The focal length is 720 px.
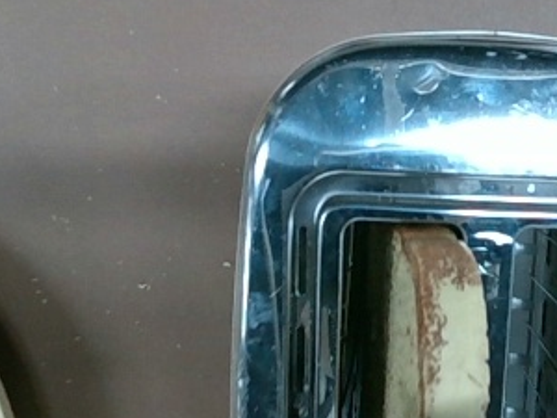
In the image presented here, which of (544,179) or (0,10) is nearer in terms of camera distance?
(544,179)

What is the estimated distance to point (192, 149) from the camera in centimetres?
40.2

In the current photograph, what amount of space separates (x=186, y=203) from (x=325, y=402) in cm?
20.3

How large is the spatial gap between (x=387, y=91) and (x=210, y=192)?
209mm

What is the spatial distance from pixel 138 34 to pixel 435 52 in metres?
0.23

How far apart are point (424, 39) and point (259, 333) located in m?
0.10

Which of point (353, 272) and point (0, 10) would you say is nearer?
point (353, 272)

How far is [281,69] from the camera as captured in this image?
389 millimetres

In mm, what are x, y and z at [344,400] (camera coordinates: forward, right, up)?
(229, 21, -61)

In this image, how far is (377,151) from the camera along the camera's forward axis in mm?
208

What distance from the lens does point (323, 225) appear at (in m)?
0.21

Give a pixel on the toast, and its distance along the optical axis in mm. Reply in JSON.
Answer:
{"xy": [433, 407], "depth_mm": 175}

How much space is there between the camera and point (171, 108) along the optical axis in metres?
0.40

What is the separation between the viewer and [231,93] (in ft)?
1.29

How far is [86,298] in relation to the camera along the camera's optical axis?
1.384 ft

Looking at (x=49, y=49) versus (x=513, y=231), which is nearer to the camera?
(x=513, y=231)

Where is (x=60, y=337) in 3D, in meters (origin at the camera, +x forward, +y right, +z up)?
(0.427, -0.119, -0.071)

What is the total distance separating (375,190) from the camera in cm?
21.0
